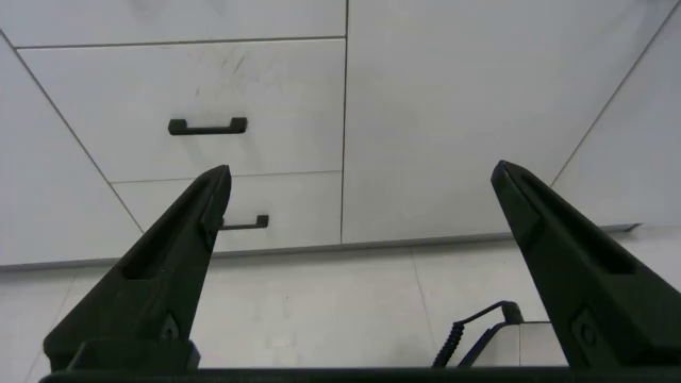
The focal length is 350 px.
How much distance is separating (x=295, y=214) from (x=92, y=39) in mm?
380

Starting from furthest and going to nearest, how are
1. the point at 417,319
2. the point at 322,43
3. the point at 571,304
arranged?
the point at 417,319
the point at 322,43
the point at 571,304

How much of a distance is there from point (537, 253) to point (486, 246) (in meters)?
0.804

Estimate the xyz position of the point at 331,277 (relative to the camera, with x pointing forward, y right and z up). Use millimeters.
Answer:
(780, -14, -182)

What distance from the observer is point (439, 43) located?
0.417m

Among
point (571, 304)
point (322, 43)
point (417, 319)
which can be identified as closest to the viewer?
point (571, 304)

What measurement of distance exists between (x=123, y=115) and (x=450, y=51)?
1.429ft

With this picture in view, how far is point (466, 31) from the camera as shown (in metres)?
0.410

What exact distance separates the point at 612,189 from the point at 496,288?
0.988 ft

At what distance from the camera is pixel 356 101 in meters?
0.467

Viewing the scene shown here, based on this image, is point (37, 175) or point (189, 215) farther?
point (37, 175)

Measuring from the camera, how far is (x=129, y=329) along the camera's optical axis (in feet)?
0.217

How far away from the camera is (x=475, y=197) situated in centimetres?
63.9

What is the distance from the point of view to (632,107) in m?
0.517

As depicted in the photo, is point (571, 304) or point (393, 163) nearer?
point (571, 304)

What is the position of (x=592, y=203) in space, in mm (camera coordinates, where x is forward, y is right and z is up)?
(689, 513, -15)

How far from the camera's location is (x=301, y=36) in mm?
400

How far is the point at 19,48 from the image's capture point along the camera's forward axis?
39.4cm

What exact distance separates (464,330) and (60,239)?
81.4 centimetres

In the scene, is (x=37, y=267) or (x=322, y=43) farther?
(x=37, y=267)

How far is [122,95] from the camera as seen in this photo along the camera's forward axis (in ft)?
1.453

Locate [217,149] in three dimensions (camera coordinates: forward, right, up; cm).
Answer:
(51.5, -17.9, 7.0)

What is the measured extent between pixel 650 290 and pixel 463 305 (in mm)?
732
